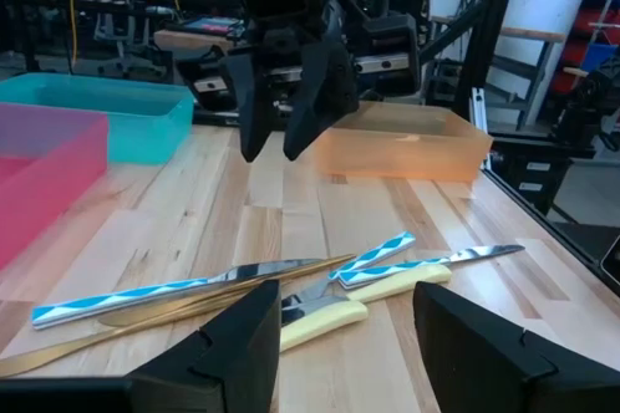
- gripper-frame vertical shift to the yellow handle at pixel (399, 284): down 10.5 cm
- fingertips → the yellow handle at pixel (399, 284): 23.9 cm
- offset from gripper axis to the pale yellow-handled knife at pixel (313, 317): left 0.9 cm; down 10.1 cm
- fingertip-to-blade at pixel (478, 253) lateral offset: right 16.0 cm
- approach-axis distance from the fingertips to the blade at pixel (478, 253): 28.0 cm
